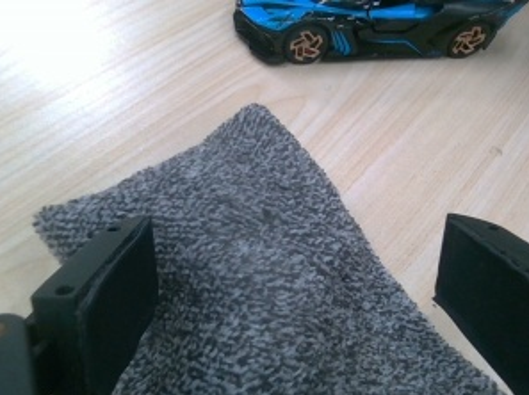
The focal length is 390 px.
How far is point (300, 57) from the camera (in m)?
0.200
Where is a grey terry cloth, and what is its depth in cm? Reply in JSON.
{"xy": [250, 255], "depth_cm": 9.8}
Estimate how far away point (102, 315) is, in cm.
6.8
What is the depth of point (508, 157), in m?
0.179
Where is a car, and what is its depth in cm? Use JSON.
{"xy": [300, 31], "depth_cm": 19.0}
